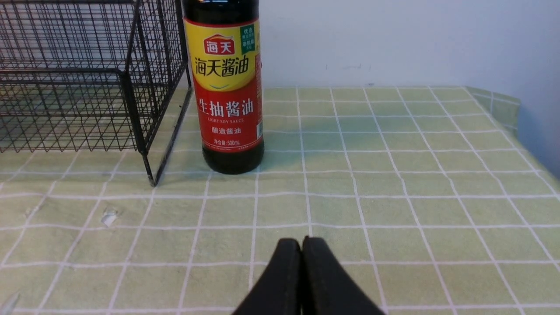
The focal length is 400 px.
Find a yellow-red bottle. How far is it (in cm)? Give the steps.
Position in the image: (228, 87)
Opposite edges: (195, 87), (261, 85)
Size in pixels = √((261 − 195)² + (87 − 85)²) = 66 px
Physical size ≈ 5.7 cm
Distance = focal length × physical size / size in pixels = 400 × 5.7 / 66 = 34.5 cm
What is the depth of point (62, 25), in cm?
52.7
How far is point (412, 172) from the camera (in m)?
0.41
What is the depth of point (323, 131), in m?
0.48
